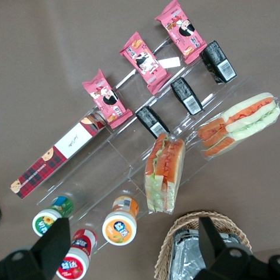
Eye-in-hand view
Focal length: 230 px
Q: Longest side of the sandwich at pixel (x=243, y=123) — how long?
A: 5.6 inches
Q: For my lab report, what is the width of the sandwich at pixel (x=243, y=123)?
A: 1.8 inches
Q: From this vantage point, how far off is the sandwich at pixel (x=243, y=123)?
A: 12.7 inches
